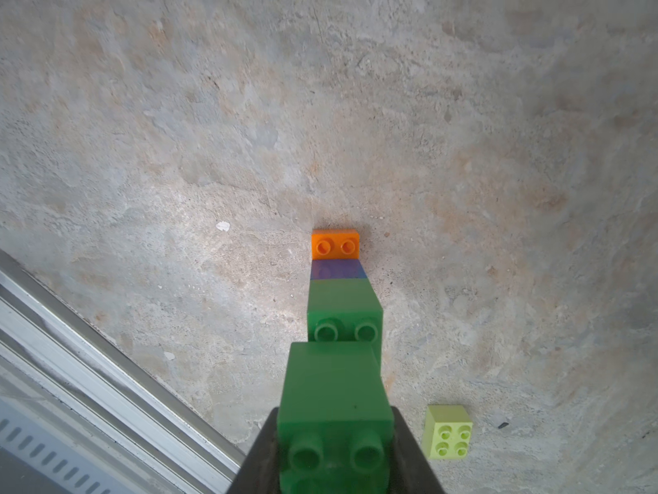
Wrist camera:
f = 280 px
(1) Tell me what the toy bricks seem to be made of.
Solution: Plastic
(2) Is pixel 542,411 or pixel 134,47 the nearer one? Use a full sentence.
Solution: Comparing how far pixel 542,411 and pixel 134,47 are from the camera, the nearer is pixel 134,47.
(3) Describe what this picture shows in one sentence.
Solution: A gripper holds a green toy brick above a worn, mottled grey surface, with more green, purple and orange bricks lined up beyond it, a lime green brick off to the right, and metal rails at the lower left.
(4) So how much further back is pixel 525,277 than pixel 141,35, then? Use a full sentence.
Solution: Subtracting the depth of pixel 141,35 from that of pixel 525,277 gives 3.8 cm.
(5) Depth to the green brick seen at 335,398, please. Use a full sentence.
Solution: From where the picture was taken, the green brick seen at 335,398 is about 7.8 cm away.
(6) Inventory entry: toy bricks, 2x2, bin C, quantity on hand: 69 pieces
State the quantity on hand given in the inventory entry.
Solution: 69 pieces
(7) need distance pixel 18,477 to the green brick seen at 335,398
Use a full sentence.
Solution: The actual distance between pixel 18,477 and the green brick seen at 335,398 is close to 34.7 cm.
